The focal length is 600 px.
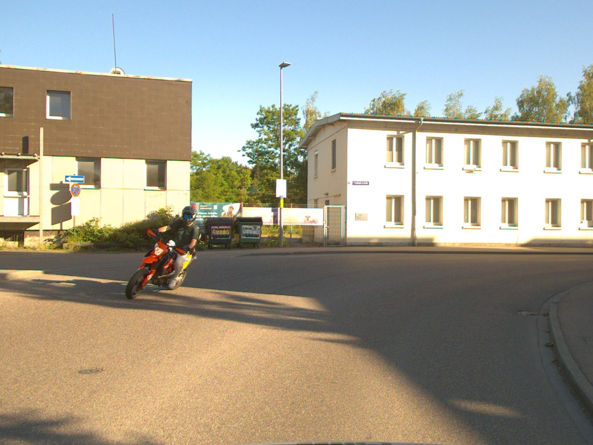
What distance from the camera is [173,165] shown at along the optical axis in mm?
28503

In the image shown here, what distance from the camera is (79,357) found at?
6485 millimetres

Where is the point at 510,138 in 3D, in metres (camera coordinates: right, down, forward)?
(11.66, -4.34, 32.36)

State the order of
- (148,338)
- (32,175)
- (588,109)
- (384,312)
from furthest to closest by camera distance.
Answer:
(588,109)
(32,175)
(384,312)
(148,338)

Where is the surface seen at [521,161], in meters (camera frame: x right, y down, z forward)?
(12.45, -3.24, 32.81)

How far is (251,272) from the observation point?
16.8 m

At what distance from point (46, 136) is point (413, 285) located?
63.0ft

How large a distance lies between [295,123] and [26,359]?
208 feet

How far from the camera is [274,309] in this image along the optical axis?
1026 cm

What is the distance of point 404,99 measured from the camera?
6432cm

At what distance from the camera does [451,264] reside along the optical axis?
21.8 metres

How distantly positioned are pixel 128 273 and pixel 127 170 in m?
13.7

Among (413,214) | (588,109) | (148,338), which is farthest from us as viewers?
(588,109)

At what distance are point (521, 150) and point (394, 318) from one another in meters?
26.0

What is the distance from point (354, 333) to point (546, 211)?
28234mm

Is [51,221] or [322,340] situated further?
[51,221]

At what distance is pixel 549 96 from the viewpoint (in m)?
69.2

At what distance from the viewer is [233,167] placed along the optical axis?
63.8 metres

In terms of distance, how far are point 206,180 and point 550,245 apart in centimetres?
3037

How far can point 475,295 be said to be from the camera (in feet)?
43.2

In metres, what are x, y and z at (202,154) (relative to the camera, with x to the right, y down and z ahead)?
(-9.58, -6.59, 61.52)

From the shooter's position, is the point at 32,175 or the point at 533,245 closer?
the point at 32,175
